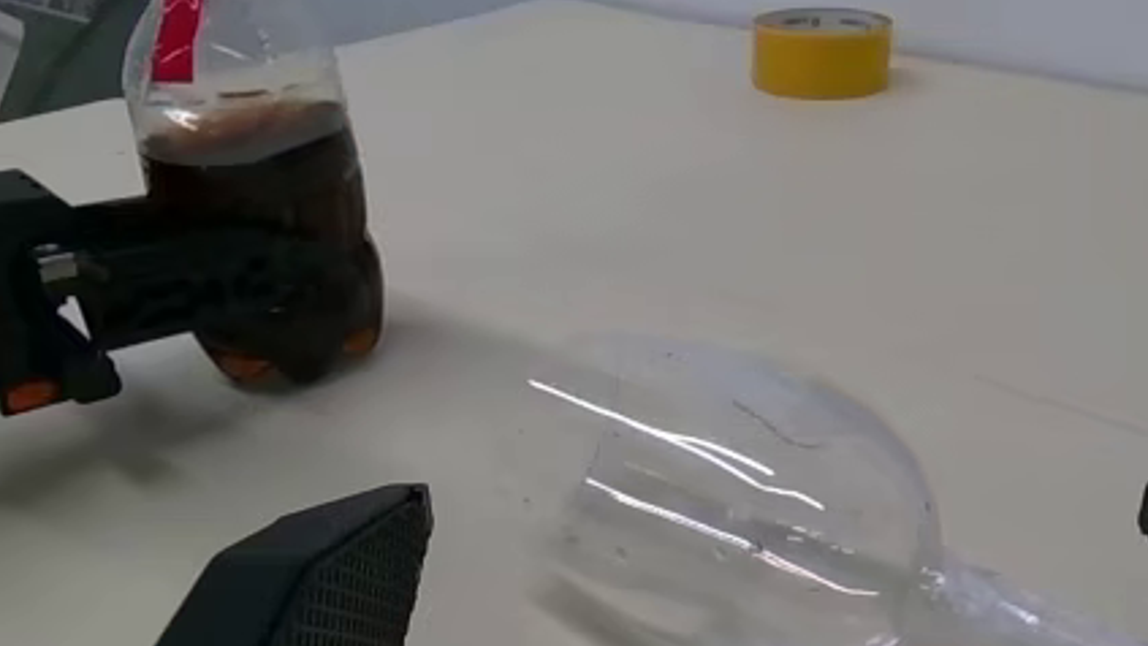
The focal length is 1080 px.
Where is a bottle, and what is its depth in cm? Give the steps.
Pixel: (237, 104)
Edges: (139, 143), (342, 96)
Size in the image = √((342 - 139)² + (143 - 96)²) = 208 px
Real size ≈ 6.5 cm
Depth = focal length · real size / size in the image = 1080 · 6.5 / 208 = 33.8 cm
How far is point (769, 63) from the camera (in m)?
0.715
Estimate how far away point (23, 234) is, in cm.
29.9
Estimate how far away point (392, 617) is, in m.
0.093
